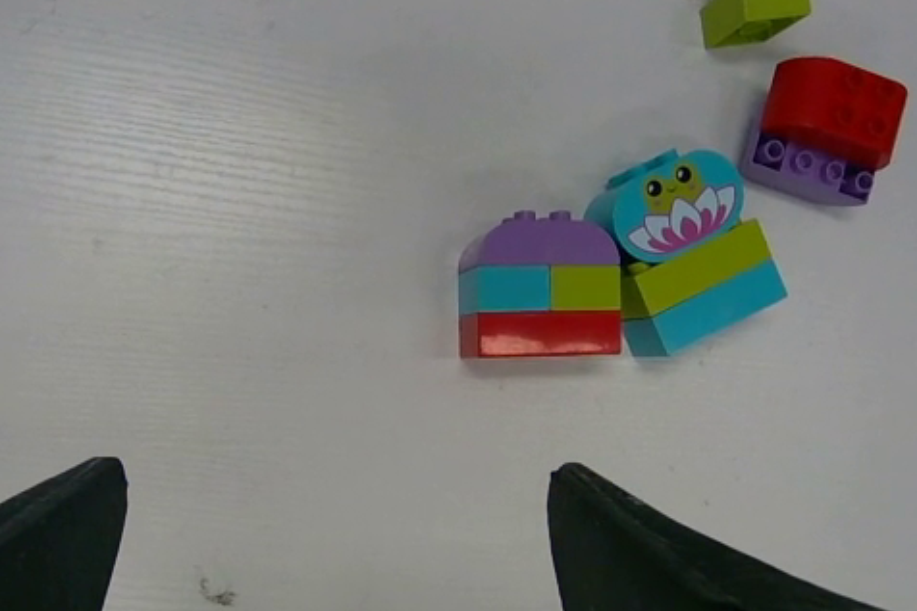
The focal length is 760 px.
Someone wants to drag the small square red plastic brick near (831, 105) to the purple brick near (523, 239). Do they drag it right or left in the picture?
Left.
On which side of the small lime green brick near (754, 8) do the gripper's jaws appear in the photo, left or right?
Left.
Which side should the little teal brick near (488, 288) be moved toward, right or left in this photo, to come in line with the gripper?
Left.
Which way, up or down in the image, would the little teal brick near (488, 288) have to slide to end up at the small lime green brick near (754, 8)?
Up.
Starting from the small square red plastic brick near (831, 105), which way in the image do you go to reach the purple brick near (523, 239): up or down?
Down.
